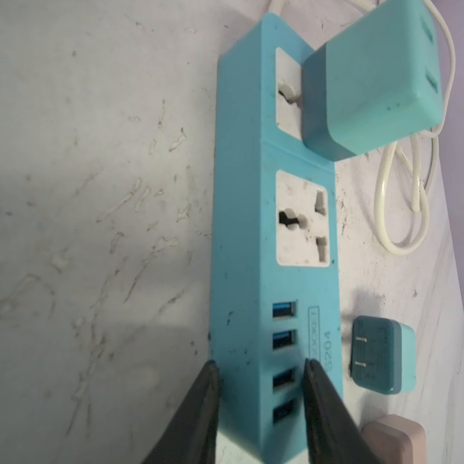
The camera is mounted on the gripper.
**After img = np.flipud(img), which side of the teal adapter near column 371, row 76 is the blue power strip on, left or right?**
left

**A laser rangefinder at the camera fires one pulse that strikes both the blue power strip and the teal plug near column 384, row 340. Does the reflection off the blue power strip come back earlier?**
yes

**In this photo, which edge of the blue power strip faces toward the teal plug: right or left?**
right

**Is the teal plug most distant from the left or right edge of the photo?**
left

